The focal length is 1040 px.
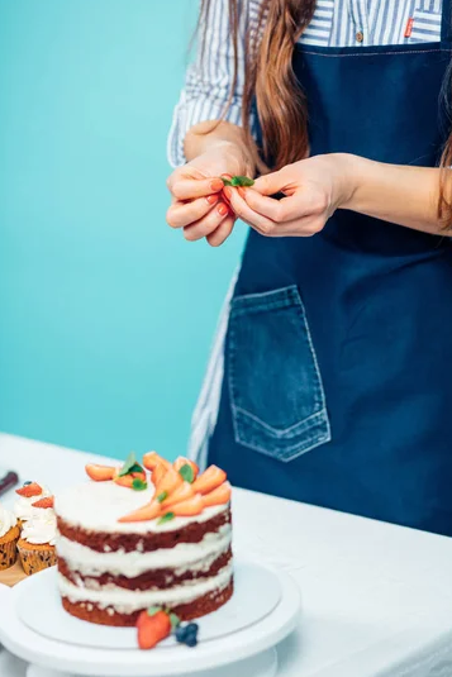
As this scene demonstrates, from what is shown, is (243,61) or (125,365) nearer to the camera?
(243,61)

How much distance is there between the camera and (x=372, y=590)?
112cm

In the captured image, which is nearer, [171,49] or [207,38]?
[207,38]

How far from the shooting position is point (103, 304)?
130 inches

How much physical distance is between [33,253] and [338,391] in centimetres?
205

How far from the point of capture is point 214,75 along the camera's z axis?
1772 millimetres

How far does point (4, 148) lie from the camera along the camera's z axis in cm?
347

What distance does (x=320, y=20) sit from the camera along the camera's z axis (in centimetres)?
161

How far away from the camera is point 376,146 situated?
1.60 meters

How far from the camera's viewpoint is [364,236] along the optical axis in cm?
163

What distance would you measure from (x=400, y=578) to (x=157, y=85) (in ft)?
7.18

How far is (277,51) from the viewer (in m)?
1.60

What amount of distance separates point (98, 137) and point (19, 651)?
2.53 metres

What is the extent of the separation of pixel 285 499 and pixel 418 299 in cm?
36

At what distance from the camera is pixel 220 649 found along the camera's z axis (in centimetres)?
83

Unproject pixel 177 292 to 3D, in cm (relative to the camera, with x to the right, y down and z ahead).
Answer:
(-14, -14, 312)

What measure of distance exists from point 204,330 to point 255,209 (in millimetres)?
1760

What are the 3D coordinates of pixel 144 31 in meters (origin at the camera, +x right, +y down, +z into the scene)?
(-0.24, -0.90, 3.04)

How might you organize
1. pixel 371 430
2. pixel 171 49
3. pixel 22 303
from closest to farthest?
pixel 371 430 < pixel 171 49 < pixel 22 303

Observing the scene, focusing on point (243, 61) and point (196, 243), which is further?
point (196, 243)

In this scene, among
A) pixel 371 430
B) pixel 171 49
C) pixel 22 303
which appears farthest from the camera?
pixel 22 303

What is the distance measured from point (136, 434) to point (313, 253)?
1758 mm

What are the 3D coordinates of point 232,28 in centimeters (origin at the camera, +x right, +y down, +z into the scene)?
(1, -51, 171)
